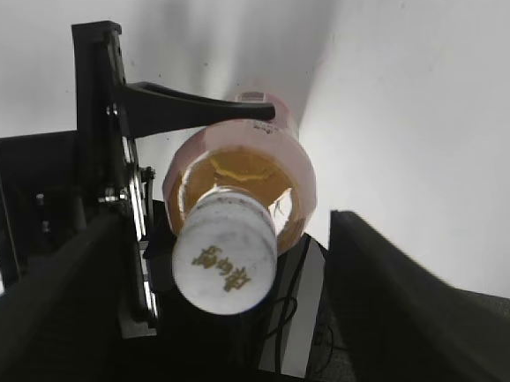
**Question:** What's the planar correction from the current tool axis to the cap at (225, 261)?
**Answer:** Left 0 mm / down 5 mm.

